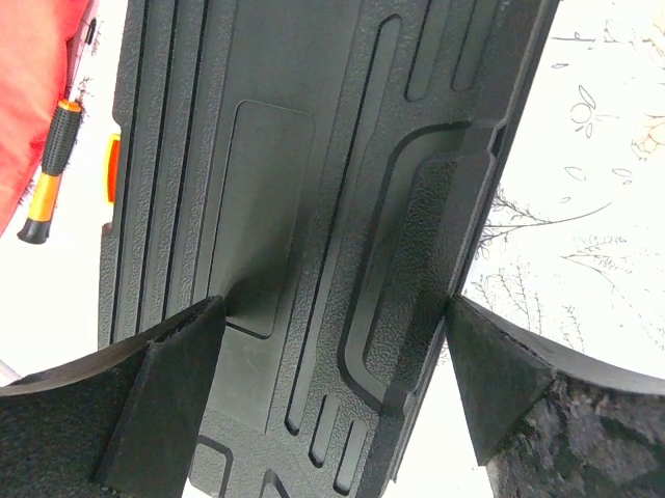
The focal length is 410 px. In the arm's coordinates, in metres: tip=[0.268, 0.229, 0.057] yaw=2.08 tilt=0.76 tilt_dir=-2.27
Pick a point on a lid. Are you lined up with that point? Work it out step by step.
Lid: pixel (312, 187)
Where the gripper would land if lowered straight down: (334, 304)
Offset right in the picture ~ -0.003 m
Offset up in the picture ~ 0.043 m
Picture right, in the arm's axes = (cos(yaw), sin(yaw)) = (cos(2.08), sin(2.08)) = (-0.487, 0.873)
Picture up, in the arm's axes = (-sin(yaw), cos(yaw)) = (-0.873, -0.487)
Move = offset right * picture right + offset up * picture up = -0.003 * (-0.487, 0.873) + 0.043 * (-0.873, -0.487) = (-0.036, -0.024) m
New position = tip + move = (0.268, 0.229) + (-0.036, -0.024) = (0.232, 0.205) m
Distance to move = sqrt((-0.036)**2 + (-0.024)**2) = 0.043 m
Lined up (within 0.02 m)? 0.043 >= 0.02, so no
